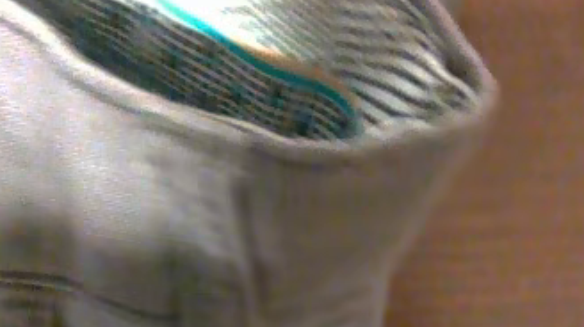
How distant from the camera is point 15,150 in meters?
0.116

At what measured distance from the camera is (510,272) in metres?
0.120

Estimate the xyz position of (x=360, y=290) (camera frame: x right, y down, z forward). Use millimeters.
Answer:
(14, 26, 116)

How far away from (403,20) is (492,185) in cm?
3.9

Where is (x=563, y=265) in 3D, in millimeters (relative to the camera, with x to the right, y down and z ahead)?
(58, 22, 121)

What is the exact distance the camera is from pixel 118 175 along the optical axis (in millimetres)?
114

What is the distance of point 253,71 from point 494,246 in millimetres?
62

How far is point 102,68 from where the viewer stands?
119mm

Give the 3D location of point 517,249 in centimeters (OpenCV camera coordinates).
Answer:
(4.8, 1.8, 12.1)

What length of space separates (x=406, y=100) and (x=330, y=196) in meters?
0.026

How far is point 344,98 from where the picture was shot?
0.120 m

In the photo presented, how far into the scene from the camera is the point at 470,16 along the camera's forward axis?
123 millimetres

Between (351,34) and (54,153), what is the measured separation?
64 mm

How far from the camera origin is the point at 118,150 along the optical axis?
114 millimetres

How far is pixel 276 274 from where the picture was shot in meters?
0.112

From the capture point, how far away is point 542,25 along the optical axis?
124 mm

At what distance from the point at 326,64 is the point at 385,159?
23 millimetres

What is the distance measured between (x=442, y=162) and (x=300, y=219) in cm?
3.3
